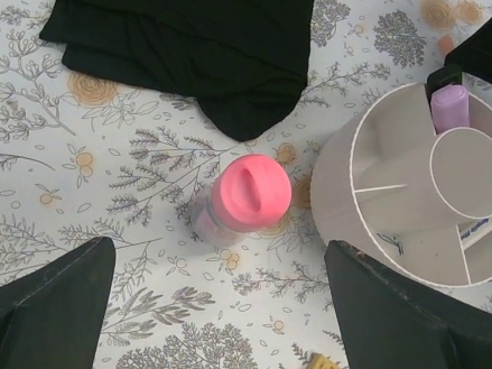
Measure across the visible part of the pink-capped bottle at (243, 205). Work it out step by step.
Physical size ~ 3.7 cm
Endpoints: (218, 178), (264, 227)
Size in the image = sqrt((264 - 218)**2 + (227 - 178)**2) = 67 px
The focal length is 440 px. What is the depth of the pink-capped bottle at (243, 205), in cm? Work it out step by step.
Distance = focal length * physical size / size in the image = 440 * 3.7 / 67 = 24.3 cm
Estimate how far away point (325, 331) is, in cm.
36.6
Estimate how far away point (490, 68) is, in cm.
38.6
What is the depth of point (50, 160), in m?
0.346
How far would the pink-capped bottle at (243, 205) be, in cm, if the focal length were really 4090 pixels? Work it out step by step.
Distance = focal length * physical size / size in the image = 4090 * 3.7 / 67 = 225.9 cm
